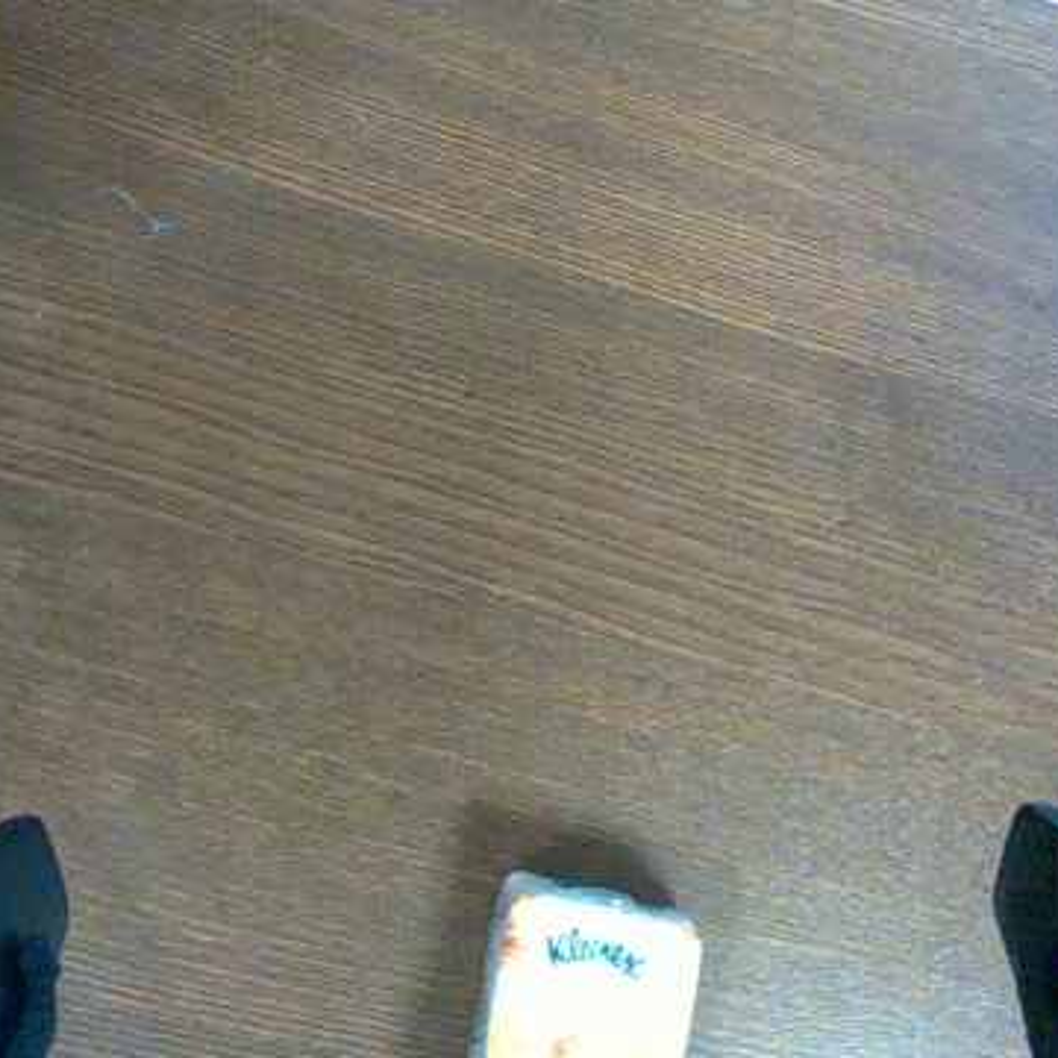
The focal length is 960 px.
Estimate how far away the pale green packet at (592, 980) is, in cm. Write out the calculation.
Actual size ~ 5.5 cm
Endpoints: (485, 962), (694, 997)
Apparent size = sqrt((694 - 485)**2 + (997 - 962)**2) = 212 px
Depth = focal length * actual size / apparent size = 960 * 5.5 / 212 = 24.9 cm
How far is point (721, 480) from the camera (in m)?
0.290
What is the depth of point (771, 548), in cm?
28.9
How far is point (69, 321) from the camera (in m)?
0.275
